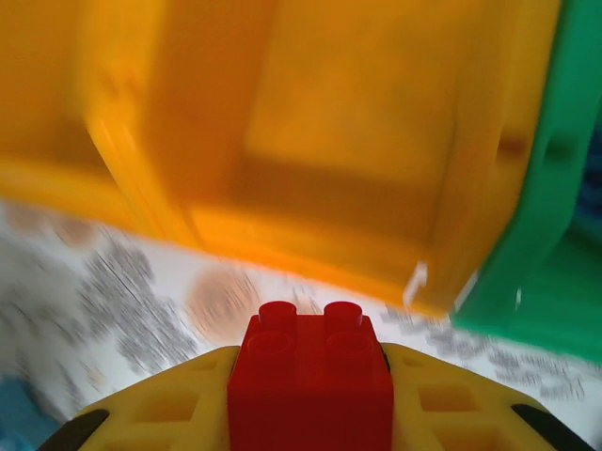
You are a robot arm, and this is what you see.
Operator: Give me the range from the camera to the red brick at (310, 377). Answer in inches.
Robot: 2.7 inches
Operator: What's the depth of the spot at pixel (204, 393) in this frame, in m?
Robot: 0.069 metres
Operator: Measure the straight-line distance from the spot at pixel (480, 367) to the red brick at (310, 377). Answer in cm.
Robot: 12.5 centimetres
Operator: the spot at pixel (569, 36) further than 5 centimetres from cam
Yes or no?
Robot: yes
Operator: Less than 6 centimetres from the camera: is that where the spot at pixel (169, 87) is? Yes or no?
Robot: no
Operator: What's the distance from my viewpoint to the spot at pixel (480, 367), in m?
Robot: 0.162 metres
